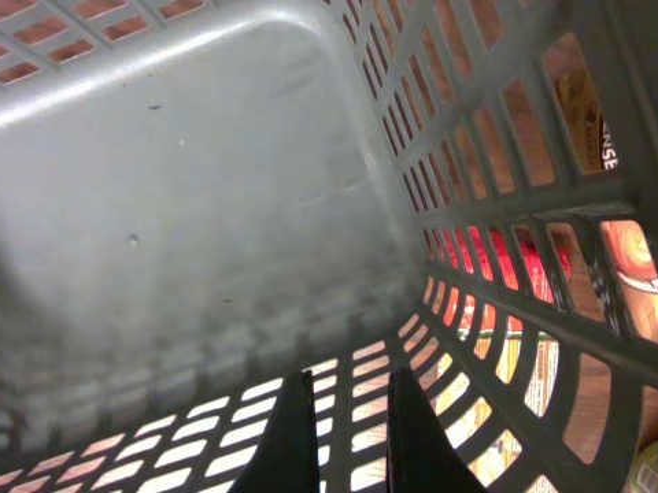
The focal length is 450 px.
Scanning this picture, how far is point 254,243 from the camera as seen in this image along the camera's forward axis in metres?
0.307

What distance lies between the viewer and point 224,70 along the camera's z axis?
29.6 cm

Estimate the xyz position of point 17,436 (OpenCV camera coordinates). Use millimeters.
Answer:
(-219, 134, 327)

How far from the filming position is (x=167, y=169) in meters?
0.304

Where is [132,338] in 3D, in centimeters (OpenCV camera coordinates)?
(-13.6, 6.4, 31.9)

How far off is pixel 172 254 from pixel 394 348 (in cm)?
16.2

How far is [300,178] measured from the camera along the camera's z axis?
11.84 inches

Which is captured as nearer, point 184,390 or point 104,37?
point 104,37

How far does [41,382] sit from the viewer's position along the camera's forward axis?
0.326 metres

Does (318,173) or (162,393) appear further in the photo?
(162,393)

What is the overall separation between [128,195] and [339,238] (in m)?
0.145

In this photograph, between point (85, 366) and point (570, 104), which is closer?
point (570, 104)

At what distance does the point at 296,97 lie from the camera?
11.64 inches

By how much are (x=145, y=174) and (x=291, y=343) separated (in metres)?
0.150

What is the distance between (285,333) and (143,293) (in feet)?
0.333

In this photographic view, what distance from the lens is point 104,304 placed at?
318mm

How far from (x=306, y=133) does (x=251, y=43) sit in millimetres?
68

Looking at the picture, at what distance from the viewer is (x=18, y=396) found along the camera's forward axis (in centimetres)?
32.7

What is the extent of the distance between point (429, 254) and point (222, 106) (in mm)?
168

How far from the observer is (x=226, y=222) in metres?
0.306

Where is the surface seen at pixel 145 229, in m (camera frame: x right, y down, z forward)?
(-0.123, -0.012, 0.310)
